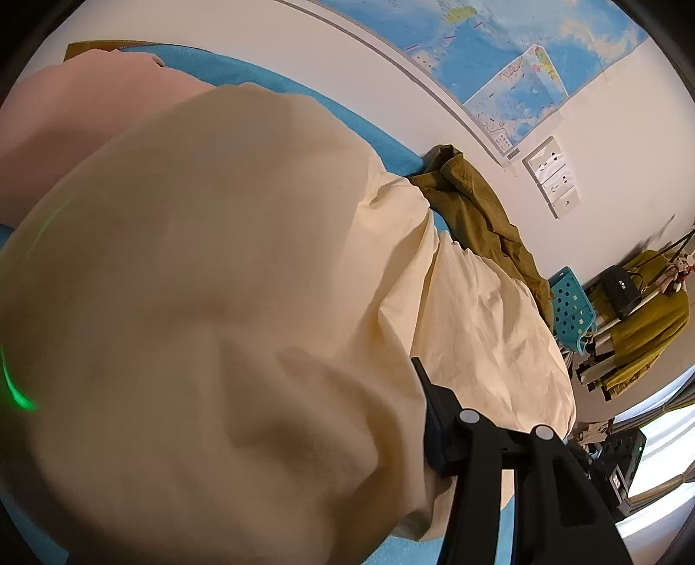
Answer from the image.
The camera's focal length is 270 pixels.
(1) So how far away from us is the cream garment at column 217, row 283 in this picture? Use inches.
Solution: 3.0 inches
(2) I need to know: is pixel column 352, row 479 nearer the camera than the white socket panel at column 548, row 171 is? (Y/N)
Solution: Y
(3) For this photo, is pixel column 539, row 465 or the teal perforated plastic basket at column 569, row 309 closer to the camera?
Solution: pixel column 539, row 465
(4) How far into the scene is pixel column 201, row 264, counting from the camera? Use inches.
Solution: 3.0 inches
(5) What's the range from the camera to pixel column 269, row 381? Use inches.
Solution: 2.8 inches
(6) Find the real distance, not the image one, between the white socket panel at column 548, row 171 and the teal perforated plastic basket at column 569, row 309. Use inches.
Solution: 22.2 inches
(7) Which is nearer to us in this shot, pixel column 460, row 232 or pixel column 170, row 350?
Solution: pixel column 170, row 350
